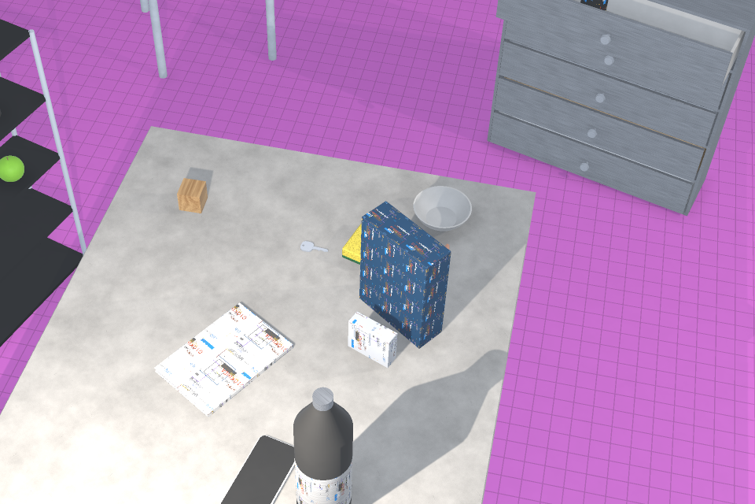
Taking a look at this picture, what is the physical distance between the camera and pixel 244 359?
6.587 feet

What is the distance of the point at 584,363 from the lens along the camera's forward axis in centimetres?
309.3

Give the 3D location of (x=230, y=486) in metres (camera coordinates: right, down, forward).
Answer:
(-0.240, 0.381, 1.842)

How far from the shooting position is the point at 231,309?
208.3 cm

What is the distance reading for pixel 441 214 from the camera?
2268 mm

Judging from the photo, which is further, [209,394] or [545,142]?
[545,142]

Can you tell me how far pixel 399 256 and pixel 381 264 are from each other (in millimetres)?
72

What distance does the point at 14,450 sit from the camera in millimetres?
1882

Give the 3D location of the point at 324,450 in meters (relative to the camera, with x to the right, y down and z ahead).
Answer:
(-0.076, 0.284, 1.628)

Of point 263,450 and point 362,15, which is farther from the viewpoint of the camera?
point 362,15

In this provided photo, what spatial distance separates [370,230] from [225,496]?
19.99 inches

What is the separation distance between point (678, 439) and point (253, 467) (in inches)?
57.62

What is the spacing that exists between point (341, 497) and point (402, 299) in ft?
1.316

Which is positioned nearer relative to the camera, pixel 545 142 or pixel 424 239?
pixel 424 239

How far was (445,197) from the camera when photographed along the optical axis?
228.2 centimetres

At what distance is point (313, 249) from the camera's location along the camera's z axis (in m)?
2.199

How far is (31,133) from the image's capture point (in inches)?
143.12

